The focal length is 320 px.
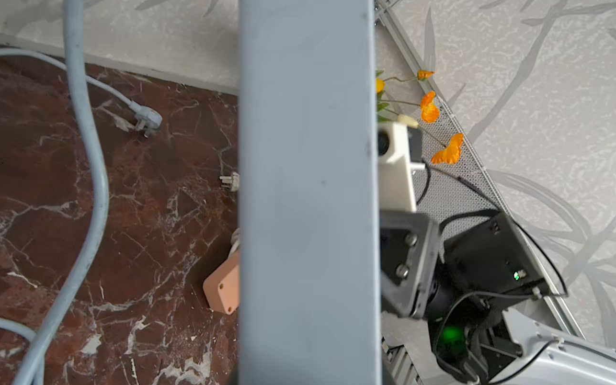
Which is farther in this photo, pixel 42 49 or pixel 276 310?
pixel 42 49

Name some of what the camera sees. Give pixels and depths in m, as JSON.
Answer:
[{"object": "plug", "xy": [144, 120], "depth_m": 0.506}]

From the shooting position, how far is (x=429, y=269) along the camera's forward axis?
22.7 cm

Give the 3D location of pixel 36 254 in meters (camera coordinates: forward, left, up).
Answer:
(0.343, 0.285, -0.061)

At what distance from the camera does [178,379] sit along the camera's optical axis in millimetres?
399

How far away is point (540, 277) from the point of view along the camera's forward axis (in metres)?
0.253

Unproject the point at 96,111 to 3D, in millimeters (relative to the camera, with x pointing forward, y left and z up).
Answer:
(471, 309, 111)

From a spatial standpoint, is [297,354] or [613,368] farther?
[613,368]

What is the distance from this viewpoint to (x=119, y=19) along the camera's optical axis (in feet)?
1.645

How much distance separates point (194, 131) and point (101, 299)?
330mm

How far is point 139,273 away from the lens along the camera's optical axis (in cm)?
41.7

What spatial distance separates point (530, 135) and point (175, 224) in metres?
0.721

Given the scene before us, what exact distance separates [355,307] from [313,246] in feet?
0.045

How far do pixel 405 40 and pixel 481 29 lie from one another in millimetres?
164

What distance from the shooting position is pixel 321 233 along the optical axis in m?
0.063

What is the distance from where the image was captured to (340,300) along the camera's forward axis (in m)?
0.063

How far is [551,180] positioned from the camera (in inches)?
26.42
